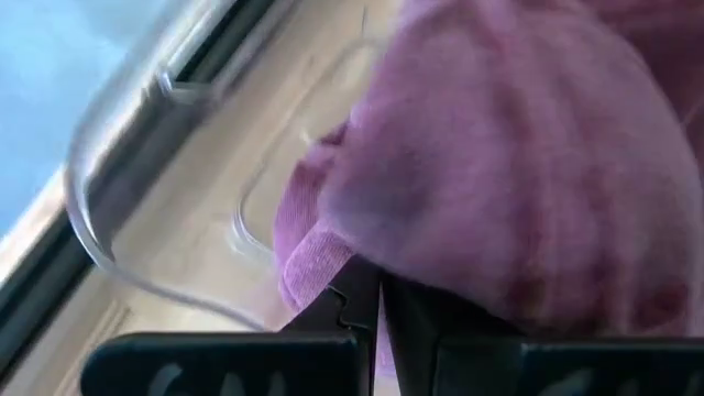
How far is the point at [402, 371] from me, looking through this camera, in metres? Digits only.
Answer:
0.085
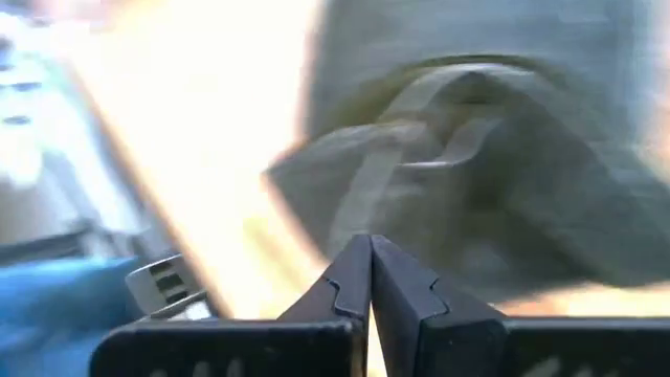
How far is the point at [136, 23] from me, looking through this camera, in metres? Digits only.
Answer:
0.313
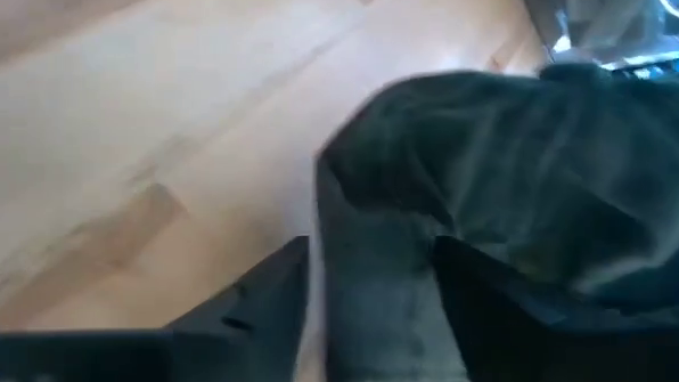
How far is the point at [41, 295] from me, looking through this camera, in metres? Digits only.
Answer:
0.093
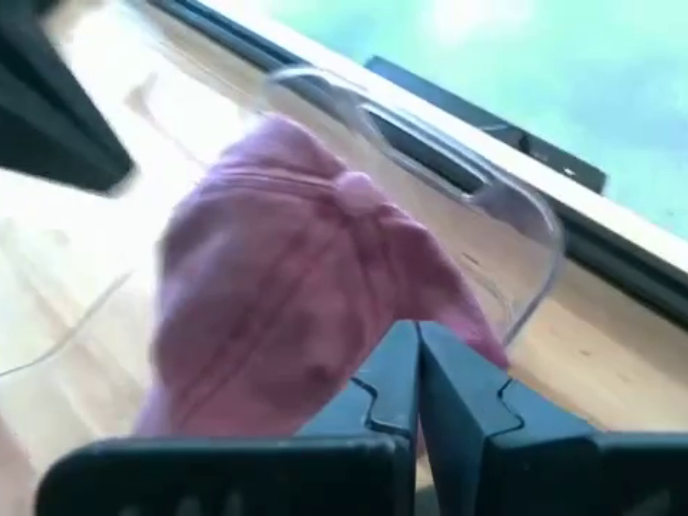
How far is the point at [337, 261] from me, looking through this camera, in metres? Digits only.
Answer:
0.180
